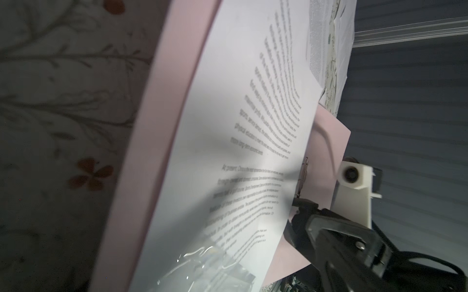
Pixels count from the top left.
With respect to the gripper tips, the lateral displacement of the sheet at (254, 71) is 1.1 cm to the right.
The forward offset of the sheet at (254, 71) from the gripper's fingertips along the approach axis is 2.6 cm.
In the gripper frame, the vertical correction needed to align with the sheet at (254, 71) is 8.2 cm up.
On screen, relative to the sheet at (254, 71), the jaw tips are lower.
